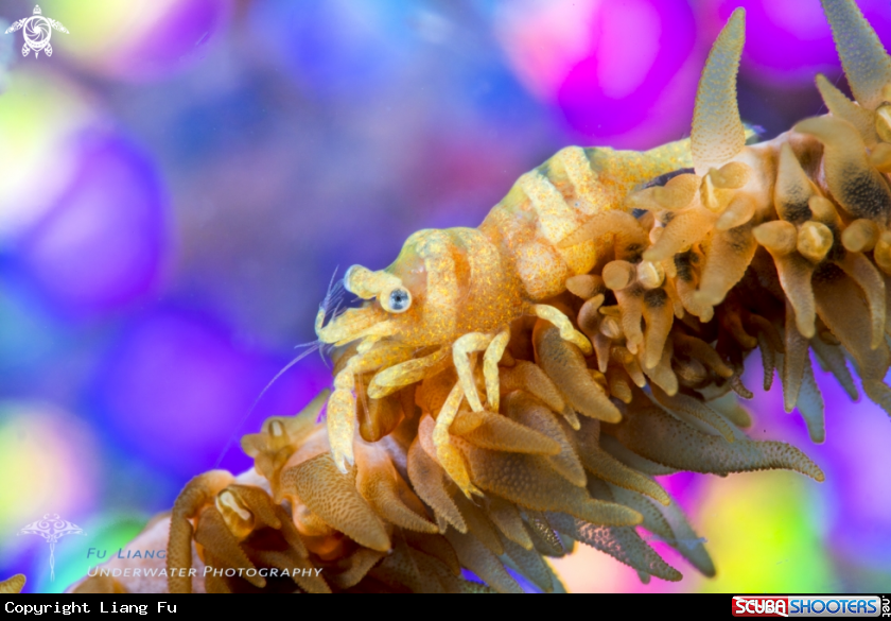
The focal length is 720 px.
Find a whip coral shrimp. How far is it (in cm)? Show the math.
Position in the image: (482, 288)
Edges: (329, 418), (685, 141)
Size in pixels = sqrt((685 - 329)**2 + (418 - 141)**2) = 451 px
Real size ~ 1.5 cm
Depth = focal length * real size / size in pixels = 720 * 1.5 / 451 = 2.4 cm
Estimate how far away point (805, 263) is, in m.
0.021
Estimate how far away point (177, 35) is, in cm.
3.0
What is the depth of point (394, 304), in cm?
2.4
